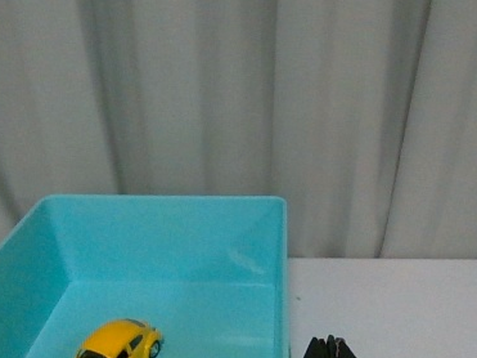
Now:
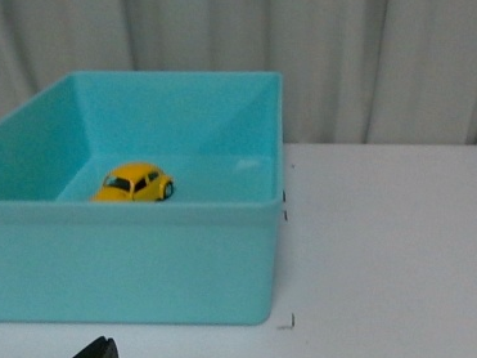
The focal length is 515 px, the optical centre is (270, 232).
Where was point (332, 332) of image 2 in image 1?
hidden
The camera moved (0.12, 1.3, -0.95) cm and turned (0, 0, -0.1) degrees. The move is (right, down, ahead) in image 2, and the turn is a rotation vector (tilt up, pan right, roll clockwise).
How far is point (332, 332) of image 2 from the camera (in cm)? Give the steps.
In image 1: hidden, so can't triangulate
Depth by eye ≈ 37.9 cm
